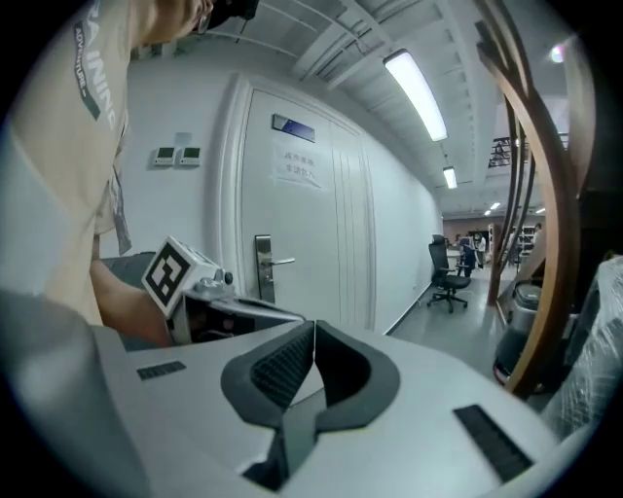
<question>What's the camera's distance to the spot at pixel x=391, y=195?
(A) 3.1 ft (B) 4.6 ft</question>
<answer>(B) 4.6 ft</answer>
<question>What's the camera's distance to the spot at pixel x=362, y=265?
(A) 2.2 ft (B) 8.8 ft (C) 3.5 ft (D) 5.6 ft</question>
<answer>(C) 3.5 ft</answer>
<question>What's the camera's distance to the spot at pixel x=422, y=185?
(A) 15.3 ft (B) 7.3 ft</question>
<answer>(B) 7.3 ft</answer>
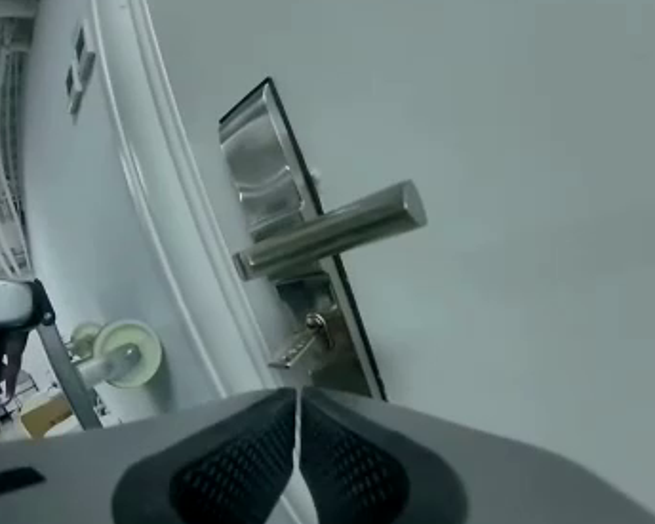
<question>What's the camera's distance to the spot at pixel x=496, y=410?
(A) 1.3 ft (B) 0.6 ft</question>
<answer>(B) 0.6 ft</answer>
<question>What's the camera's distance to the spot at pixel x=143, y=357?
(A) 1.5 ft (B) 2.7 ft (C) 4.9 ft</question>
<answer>(A) 1.5 ft</answer>
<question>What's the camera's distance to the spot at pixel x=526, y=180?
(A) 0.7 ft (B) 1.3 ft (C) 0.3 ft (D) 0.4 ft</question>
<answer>(D) 0.4 ft</answer>
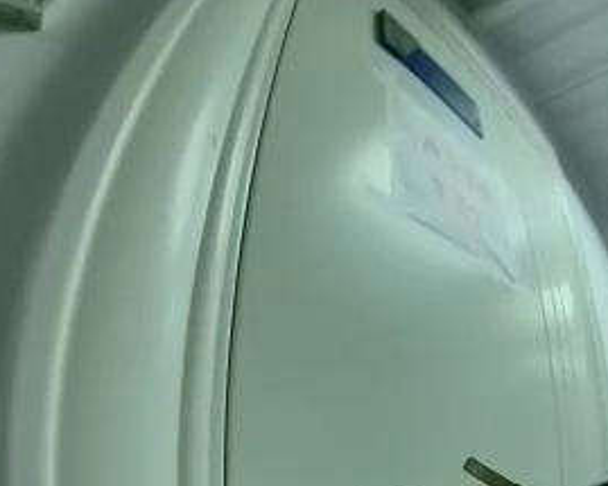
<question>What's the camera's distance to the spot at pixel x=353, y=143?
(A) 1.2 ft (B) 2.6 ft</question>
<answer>(A) 1.2 ft</answer>
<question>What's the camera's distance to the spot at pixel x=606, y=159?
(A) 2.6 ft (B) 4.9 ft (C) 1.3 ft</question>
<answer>(B) 4.9 ft</answer>
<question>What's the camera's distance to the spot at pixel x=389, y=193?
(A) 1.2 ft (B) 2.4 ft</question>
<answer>(A) 1.2 ft</answer>
